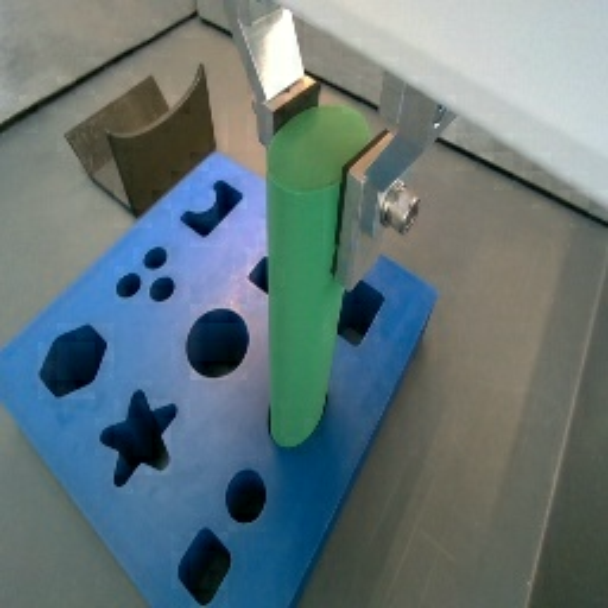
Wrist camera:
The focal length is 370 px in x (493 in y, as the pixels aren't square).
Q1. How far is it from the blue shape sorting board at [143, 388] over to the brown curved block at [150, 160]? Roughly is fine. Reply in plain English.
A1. The distance from the blue shape sorting board at [143, 388] to the brown curved block at [150, 160] is 21 centimeters.

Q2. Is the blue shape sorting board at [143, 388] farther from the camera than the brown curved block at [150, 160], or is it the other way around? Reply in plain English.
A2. Of the blue shape sorting board at [143, 388] and the brown curved block at [150, 160], the one with the larger depth is the brown curved block.

